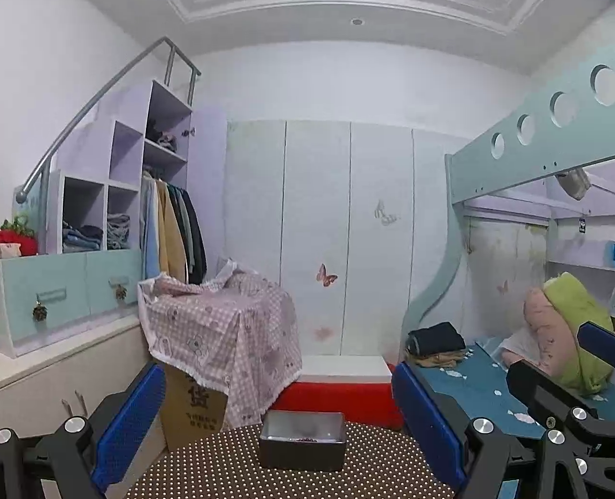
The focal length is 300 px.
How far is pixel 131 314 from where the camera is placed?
1.134m

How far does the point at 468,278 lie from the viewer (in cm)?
173.3

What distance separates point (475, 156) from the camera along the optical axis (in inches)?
52.02

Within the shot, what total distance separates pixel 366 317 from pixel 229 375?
40.41 inches

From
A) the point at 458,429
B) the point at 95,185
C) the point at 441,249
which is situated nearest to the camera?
the point at 458,429

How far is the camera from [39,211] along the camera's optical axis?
0.681 m

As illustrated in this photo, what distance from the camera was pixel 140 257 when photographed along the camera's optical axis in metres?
1.226

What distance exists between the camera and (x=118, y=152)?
4.076ft

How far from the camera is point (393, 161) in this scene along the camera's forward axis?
1767 millimetres

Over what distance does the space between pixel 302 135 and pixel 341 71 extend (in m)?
0.588

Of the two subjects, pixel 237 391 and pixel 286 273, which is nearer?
pixel 237 391

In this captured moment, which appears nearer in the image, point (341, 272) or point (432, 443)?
point (432, 443)

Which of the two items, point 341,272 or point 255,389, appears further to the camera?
point 341,272

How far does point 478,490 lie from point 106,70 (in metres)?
2.037

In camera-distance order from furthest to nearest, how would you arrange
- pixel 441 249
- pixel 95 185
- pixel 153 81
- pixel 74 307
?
pixel 441 249
pixel 153 81
pixel 95 185
pixel 74 307

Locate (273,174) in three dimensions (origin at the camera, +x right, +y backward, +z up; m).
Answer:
(-0.203, -1.814, 0.472)

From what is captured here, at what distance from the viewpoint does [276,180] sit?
5.950 ft

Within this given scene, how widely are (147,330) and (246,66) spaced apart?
1.870 meters

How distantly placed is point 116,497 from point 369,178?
6.951 ft

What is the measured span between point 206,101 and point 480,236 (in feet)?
6.825

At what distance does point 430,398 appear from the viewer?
0.086 m

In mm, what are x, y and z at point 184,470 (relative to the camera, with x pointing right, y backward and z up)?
(-202, -365, -369)

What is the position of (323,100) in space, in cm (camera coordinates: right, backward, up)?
(12.5, -181.0, 100.1)
